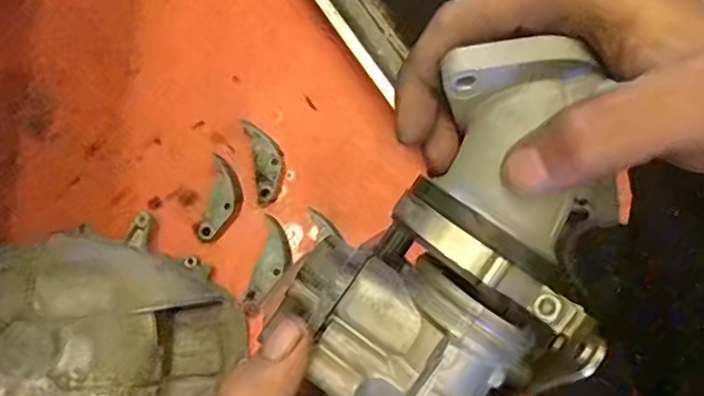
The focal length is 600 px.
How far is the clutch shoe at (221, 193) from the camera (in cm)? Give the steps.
Edge pixels: (226, 160), (202, 242)
Actual span across the view ≈ 8.6 cm
Span in the image = √((226 − 202)² + (242 − 160)²) = 85 px
Distance = focal length × actual span ÷ span in the image = 600 × 8.6 ÷ 85 = 60.7 cm
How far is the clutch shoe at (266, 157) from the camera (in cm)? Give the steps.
Edge pixels: (246, 119), (263, 206)
Actual span across the view ≈ 9.1 cm
Span in the image = √((263 − 246)² + (206 − 119)²) = 89 px
Distance = focal length × actual span ÷ span in the image = 600 × 9.1 ÷ 89 = 61.3 cm
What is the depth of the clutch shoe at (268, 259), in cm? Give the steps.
Edge pixels: (275, 218), (250, 315)
Actual span across the view ≈ 9.8 cm
Span in the image = √((275 − 250)² + (315 − 218)²) = 100 px
Distance = focal length × actual span ÷ span in the image = 600 × 9.8 ÷ 100 = 58.8 cm
